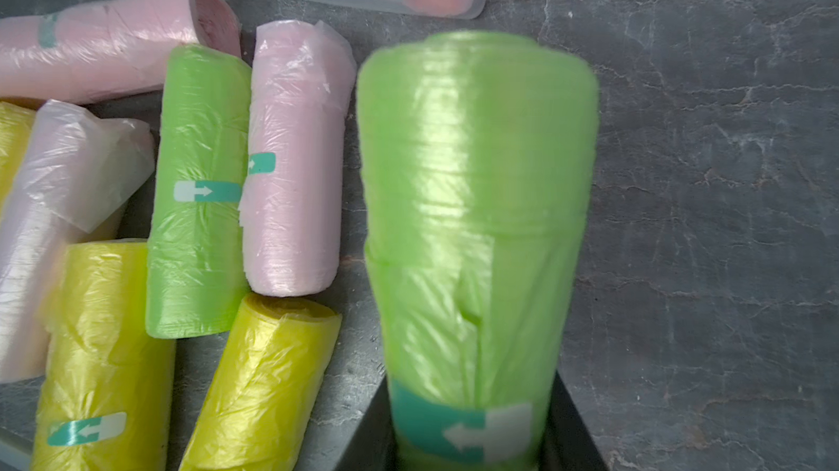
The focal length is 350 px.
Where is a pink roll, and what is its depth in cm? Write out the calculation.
Pixel: (303, 63)
Edges: (284, 295), (308, 23)
Size in pixels = sqrt((308 - 284)^2 + (295 - 23)^2) = 273 px
Actual size: about 13.6 cm
Distance = focal length * actual size / size in pixels = 350 * 13.6 / 273 = 17.4 cm
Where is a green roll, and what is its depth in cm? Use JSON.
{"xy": [198, 287], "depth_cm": 17.9}
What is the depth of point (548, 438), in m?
0.069
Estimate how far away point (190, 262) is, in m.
0.179
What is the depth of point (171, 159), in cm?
18.5
